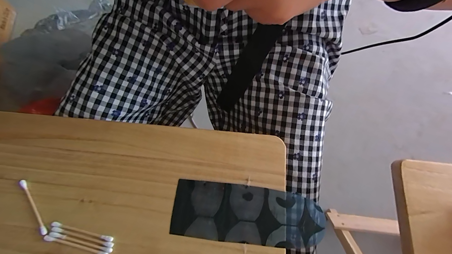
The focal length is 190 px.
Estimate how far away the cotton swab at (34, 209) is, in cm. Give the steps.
Opposite edges: (21, 179), (45, 235)
True size ≈ 6.9 cm
Size in the image = √((45 − 21)² + (235 − 179)²) = 61 px
Depth = focal length × true size / size in the image = 190 × 6.9 / 61 = 21.5 cm
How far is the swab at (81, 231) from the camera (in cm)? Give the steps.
Opposite edges: (51, 223), (113, 239)
True size ≈ 7.1 cm
Size in the image = √((113 − 51)² + (239 − 223)²) = 64 px
Depth = focal length × true size / size in the image = 190 × 7.1 / 64 = 21.1 cm
